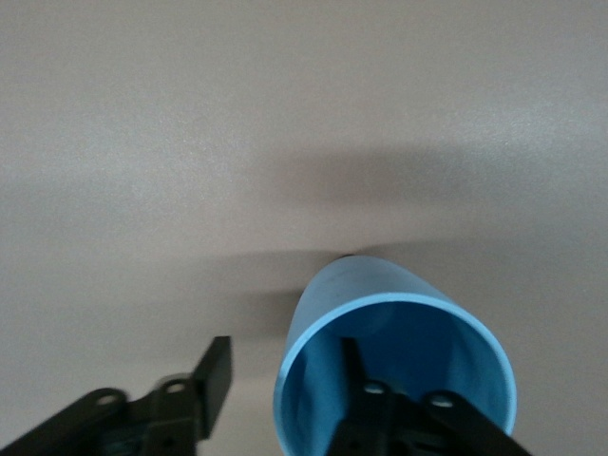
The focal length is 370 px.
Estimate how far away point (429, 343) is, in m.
0.166
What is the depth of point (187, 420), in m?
0.100
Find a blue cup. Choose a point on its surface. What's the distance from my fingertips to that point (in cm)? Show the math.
Where the fingertips would meet: at (283, 371), depth ≈ 16.4 cm
Blue cup: at (423, 346), depth ≈ 17.0 cm
Forward = object depth − fingertip depth = 17.0 − 16.4 = 0.6 cm
Right of the fingertips ≈ 6.4 cm
Down from the fingertips ≈ -0.9 cm
Straight-line distance = √(forward² + right² + down²) = √(0.6² + 6.4² + (-0.9)²) = 6.5 cm
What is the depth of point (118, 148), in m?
0.196
